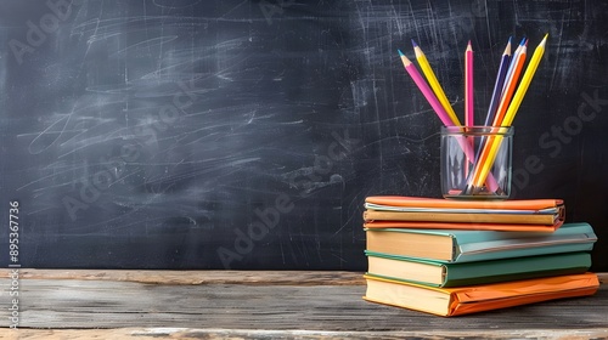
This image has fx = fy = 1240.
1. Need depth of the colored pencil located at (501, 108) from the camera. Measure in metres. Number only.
1.31
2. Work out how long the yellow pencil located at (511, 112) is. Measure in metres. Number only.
0.18
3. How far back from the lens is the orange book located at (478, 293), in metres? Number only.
1.18
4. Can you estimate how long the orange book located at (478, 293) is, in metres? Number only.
0.23
